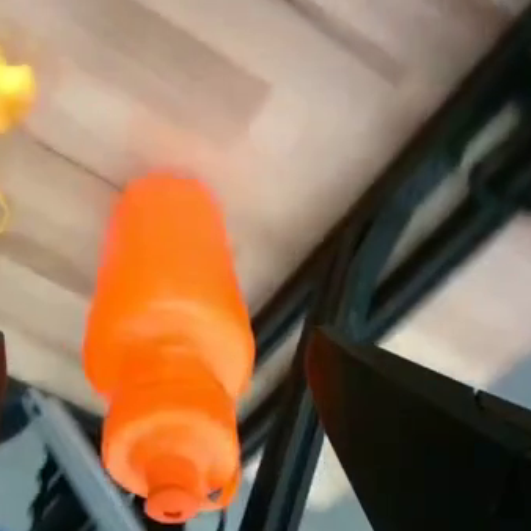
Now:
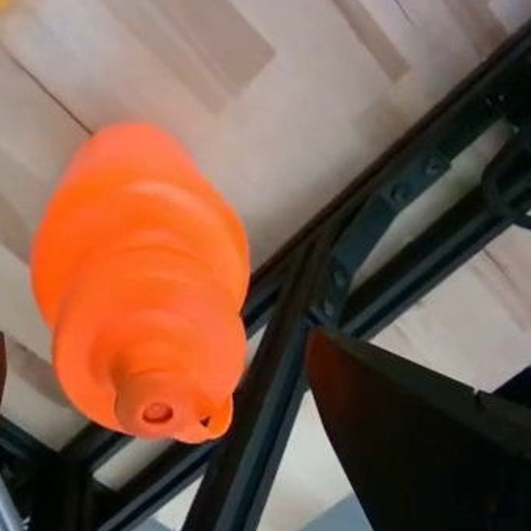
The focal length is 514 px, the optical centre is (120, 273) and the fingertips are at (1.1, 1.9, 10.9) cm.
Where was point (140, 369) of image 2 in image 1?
[163, 483]
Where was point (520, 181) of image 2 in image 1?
out of view
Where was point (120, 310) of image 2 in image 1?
[146, 437]
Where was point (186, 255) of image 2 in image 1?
[195, 385]
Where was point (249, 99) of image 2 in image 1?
[255, 133]
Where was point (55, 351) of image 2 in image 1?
[105, 453]
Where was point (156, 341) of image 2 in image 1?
[174, 458]
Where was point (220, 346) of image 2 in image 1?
[220, 449]
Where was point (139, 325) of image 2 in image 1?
[162, 447]
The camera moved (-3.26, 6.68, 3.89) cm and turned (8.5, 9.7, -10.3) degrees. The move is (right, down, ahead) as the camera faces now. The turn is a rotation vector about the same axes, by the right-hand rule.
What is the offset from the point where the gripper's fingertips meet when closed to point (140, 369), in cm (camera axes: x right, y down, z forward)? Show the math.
Match in image 1: (163, 483)
Lens distortion: small
With the camera's turn undone = (163, 483) rotated by (-8.5, -9.7, 10.3) degrees = (27, 577)
Parallax in y = 577 − 369 = 208 px
Pixels from centre = 577 − 273 = 304 px
Depth = (focal length × move down − pixels from centre × move ahead) / parallax = (514 × 6.68 − 304 × 3.89) / 208 = (3433.52 − 1182.56) / 208 = 2250.96 / 208 = 10.8 cm
Right of the camera = (x − centre x) × depth / focal length = (140 − 120) × 10.8 / 514 = 0.4 cm
Down from the camera = (y − centre y) × depth / focal length = (369 − 273) × 10.8 / 514 = 2.0 cm
From the fingertips = (right, down, depth) − fingertips = (0.4, 2.0, 10.8) − (1.1, 1.9, 10.9) = (-0.7, 0.1, -0.1) cm
Would closing now pinch that exact spot? yes
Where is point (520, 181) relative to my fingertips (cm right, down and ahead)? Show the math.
Match in image 1: out of view, so can't triangulate
Estimated depth ≈ 26.7 cm
Right of the camera ≈ 21.1 cm
Down from the camera ≈ -4.8 cm
From the fingertips = (right, down, depth) − fingertips = (21.1, -4.8, 26.7) − (1.1, 1.9, 10.9) = (20.0, -6.7, 15.8) cm
Would closing now pinch that exact spot? no
